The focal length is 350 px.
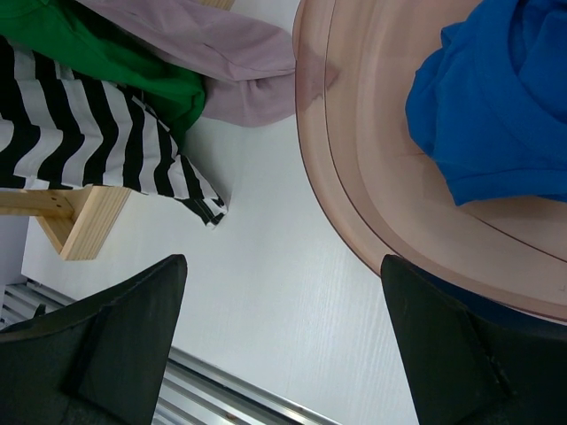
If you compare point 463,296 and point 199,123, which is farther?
point 199,123

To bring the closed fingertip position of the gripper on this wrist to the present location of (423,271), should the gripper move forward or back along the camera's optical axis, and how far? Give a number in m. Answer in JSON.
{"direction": "back", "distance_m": 0.031}

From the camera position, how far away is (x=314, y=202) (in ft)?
1.312

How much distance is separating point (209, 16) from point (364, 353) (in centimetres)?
38.7

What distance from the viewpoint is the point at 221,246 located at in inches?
18.08

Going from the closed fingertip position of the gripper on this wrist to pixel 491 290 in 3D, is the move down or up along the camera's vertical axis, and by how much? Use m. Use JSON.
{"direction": "down", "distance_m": 0.034}

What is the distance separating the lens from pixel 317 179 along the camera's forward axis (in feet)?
0.911

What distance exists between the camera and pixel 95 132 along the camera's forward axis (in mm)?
347

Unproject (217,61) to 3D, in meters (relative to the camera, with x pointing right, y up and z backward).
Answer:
(-0.082, 0.183, -0.408)

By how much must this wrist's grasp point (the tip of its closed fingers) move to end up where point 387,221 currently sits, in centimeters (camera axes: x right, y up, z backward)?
(8.9, 1.5, -15.2)

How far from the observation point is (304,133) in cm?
28.0

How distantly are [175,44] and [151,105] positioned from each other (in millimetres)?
102

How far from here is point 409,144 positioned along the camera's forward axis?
345mm

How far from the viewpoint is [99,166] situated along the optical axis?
349 millimetres

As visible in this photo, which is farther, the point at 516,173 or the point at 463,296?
the point at 516,173

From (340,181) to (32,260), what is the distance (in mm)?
698

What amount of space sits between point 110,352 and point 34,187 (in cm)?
30.3

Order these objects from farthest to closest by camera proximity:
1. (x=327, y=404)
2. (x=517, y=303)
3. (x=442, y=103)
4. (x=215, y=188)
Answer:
(x=215, y=188) > (x=327, y=404) > (x=442, y=103) > (x=517, y=303)

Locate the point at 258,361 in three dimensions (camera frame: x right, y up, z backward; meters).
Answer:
(-0.035, -0.177, -0.421)

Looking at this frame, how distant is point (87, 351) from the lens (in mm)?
76

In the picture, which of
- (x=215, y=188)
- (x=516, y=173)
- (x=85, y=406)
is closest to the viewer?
(x=85, y=406)

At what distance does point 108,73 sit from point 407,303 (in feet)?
1.215

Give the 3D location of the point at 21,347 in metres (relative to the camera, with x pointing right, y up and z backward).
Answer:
(-0.044, -0.022, -0.057)

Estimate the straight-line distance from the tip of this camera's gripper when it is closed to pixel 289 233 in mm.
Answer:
263

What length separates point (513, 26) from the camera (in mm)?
273

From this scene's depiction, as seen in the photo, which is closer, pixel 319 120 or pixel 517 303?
pixel 517 303

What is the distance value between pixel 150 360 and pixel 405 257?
20.0 centimetres
